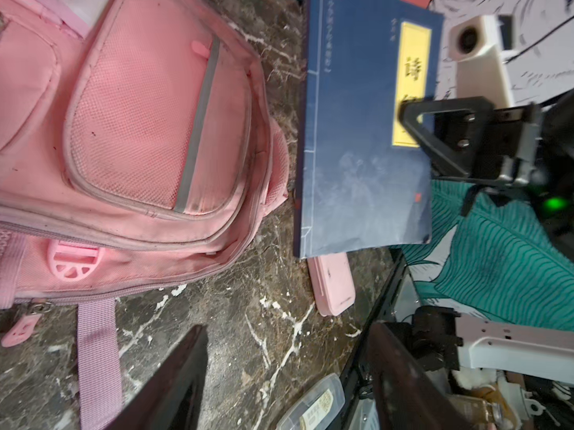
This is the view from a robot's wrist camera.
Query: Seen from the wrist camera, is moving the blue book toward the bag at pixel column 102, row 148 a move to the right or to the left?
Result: left
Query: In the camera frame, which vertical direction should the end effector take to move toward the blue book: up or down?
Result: up
